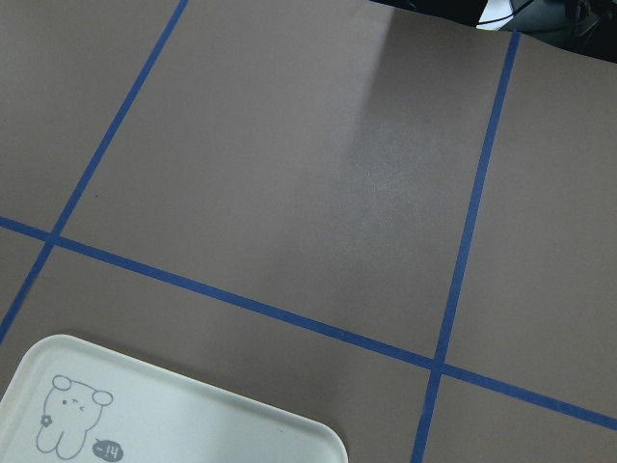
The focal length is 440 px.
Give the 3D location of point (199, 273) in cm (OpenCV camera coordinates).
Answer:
(-10.9, 4.3, 44.2)

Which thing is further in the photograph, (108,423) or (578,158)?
(578,158)

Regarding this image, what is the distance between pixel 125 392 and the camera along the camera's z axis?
1.322 feet

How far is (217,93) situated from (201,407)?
0.34m

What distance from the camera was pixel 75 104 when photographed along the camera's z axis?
1.659 ft

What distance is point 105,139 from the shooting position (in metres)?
0.49

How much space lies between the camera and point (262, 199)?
18.43 inches

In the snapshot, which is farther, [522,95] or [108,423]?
[522,95]

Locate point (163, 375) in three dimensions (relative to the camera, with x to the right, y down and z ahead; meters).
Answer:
(-0.133, 0.134, 0.408)

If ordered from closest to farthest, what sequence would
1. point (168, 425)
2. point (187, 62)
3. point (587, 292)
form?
point (168, 425)
point (587, 292)
point (187, 62)

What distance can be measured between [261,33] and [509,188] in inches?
13.34

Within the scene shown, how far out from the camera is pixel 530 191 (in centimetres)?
47.0

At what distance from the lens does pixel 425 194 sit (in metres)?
0.47

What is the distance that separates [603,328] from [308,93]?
38.7cm

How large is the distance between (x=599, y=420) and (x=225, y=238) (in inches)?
15.23

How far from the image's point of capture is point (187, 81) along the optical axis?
516mm

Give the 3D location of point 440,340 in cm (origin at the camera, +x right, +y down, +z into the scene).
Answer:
(12.4, 10.4, 42.2)

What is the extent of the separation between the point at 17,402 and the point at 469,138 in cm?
51.7

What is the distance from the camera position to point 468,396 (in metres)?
0.41

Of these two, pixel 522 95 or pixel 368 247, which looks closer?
pixel 368 247

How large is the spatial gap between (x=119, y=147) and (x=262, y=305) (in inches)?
9.37

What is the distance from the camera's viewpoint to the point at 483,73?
519 mm

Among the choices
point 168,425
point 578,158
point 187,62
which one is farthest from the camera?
point 187,62
